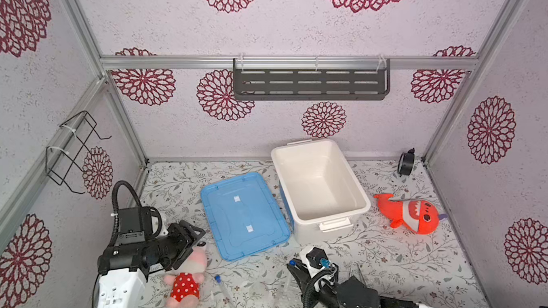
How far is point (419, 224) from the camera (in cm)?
95.5
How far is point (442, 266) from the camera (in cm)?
94.3
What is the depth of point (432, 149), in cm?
122.4
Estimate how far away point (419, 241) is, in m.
1.00
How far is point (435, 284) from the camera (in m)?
0.91
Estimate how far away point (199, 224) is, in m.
1.04
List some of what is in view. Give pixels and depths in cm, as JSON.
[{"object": "aluminium frame post", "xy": [456, 121], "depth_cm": 110.5}, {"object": "white plastic storage bin", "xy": [321, 190], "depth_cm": 115.1}, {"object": "blue plastic bin lid", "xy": [243, 219], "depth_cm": 106.6}]
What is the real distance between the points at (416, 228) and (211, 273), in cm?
66.1
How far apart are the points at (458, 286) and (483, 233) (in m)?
0.20
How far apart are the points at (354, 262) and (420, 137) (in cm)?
60.9
